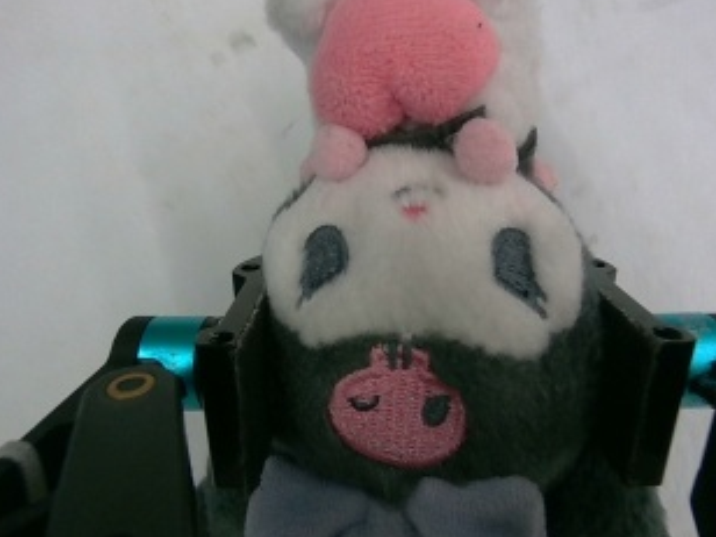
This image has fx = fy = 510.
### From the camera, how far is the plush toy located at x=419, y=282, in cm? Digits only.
6.0

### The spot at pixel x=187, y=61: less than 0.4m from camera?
Yes

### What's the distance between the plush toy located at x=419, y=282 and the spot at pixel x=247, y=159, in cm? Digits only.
11.3

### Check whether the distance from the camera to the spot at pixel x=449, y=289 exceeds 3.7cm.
Yes

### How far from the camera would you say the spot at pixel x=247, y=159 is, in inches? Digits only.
6.3

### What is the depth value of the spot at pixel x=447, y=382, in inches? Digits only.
2.3

